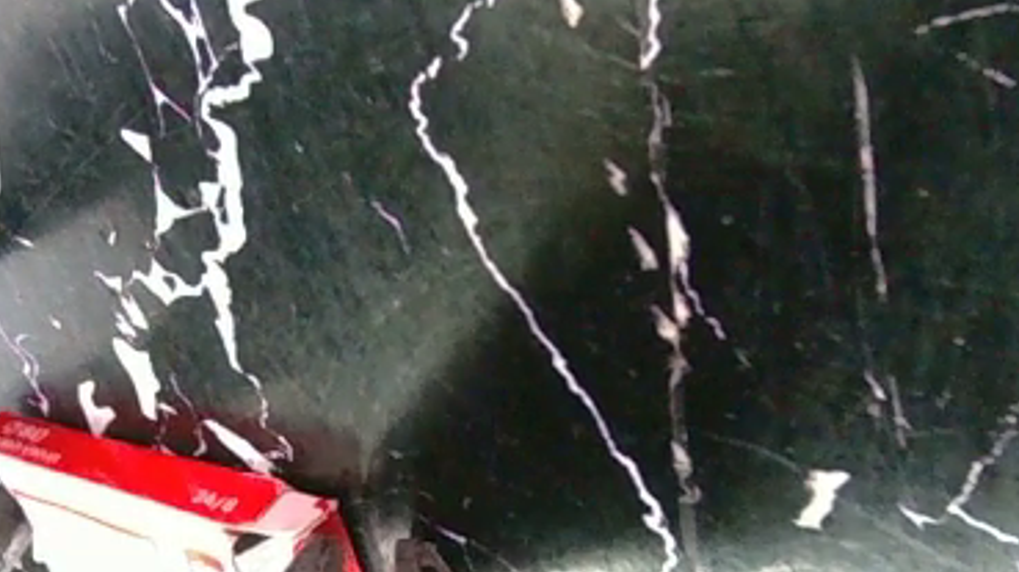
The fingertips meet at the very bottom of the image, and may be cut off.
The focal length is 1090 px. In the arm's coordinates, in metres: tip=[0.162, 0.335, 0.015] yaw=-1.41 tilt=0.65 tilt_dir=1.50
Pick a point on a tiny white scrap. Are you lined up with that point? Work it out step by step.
Tiny white scrap: at (827, 484)
Going straight down, the gripper lands at: (393, 549)
Offset right in the image ≈ 0.050 m
Offset up in the image ≈ 0.040 m
Image right, in the arm's axes = (cos(yaw), sin(yaw)) = (cos(-1.41), sin(-1.41)) = (0.160, -0.987)
Image up, in the arm's axes = (-sin(yaw), cos(yaw)) = (0.987, 0.160)
Move = offset right * image right + offset up * image up = 0.050 * (0.160, -0.987) + 0.040 * (0.987, 0.160) = (0.047, -0.043) m
New position = tip + move = (0.162, 0.335) + (0.047, -0.043) = (0.209, 0.292) m
Length of the move = sqrt(0.047^2 + (-0.043)^2) = 0.064 m
Lined up (within 0.02 m)? 0.064 >= 0.02, so no
